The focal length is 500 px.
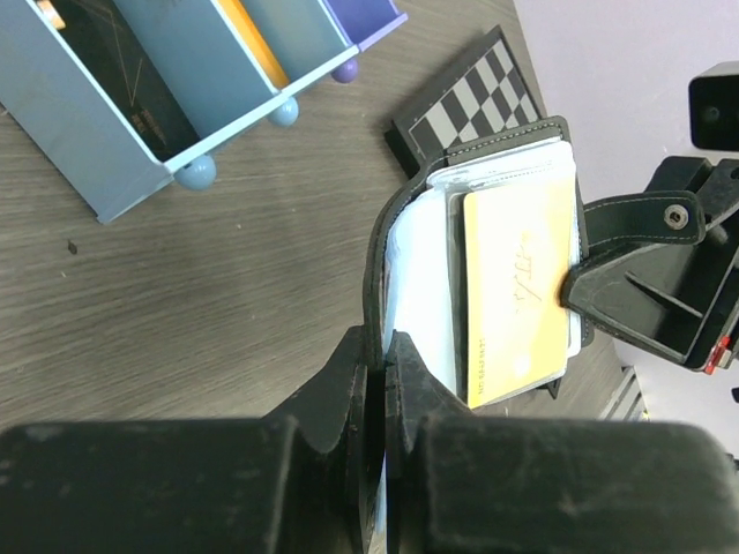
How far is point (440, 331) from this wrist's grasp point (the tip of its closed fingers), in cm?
3.4

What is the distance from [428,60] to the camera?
0.495 metres

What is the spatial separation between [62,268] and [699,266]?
0.947ft

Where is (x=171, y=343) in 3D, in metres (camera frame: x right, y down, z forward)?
(-0.097, 0.032, 0.246)

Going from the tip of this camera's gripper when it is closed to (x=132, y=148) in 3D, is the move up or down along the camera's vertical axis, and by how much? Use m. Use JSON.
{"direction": "up", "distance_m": 0.066}

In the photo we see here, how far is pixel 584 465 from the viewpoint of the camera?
3.2 cm

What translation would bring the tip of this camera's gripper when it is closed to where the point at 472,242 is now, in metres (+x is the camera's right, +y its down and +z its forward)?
(0.035, -0.031, 0.024)

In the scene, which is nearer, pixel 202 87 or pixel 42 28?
pixel 42 28

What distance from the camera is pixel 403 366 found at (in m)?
0.111

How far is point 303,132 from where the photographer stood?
0.344 meters

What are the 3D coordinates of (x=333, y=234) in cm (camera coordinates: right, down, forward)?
(-2.5, -2.9, 34.4)

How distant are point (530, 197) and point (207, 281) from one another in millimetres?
171

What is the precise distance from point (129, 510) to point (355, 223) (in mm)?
336

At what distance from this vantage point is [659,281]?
22.4 centimetres

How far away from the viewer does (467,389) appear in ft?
0.621

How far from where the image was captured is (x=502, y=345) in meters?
0.191

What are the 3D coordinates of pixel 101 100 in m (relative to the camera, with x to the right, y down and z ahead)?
(-0.094, -0.061, 0.176)

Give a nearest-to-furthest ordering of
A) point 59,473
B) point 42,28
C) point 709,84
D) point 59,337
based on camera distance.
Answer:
point 59,473
point 42,28
point 59,337
point 709,84

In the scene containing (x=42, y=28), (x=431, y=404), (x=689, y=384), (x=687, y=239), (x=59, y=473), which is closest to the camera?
(x=59, y=473)

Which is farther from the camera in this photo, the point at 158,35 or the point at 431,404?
the point at 158,35

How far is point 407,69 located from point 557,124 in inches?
12.02

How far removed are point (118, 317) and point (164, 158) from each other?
0.078 m

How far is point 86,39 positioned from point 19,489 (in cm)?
24.2

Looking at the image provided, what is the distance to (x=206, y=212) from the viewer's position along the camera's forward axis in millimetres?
276

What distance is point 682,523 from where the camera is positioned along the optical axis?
0.029 metres

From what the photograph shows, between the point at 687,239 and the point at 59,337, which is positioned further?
the point at 59,337

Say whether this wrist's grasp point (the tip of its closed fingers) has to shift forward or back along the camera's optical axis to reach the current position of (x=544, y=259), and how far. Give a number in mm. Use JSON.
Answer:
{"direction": "forward", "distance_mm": 44}
